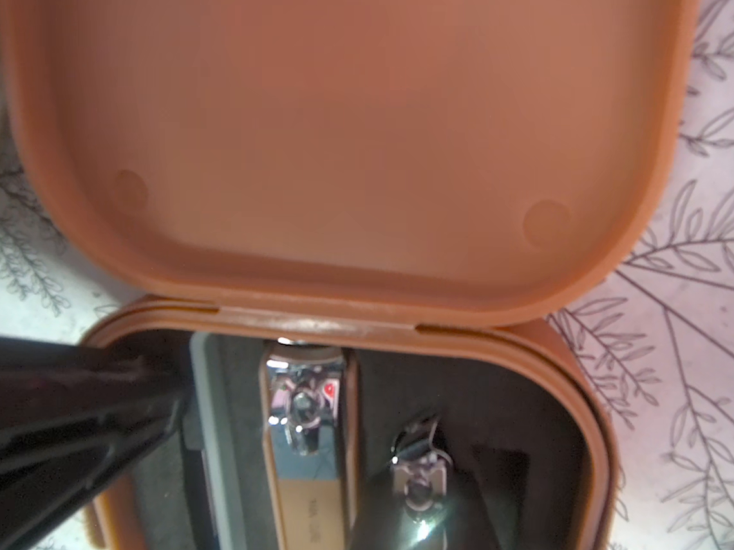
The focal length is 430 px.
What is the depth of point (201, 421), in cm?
9.2
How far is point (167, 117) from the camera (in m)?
0.079
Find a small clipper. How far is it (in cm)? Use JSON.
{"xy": [308, 373], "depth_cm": 8.3}
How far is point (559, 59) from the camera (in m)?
0.073
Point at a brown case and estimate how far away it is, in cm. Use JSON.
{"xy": [347, 92], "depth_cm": 7.7}
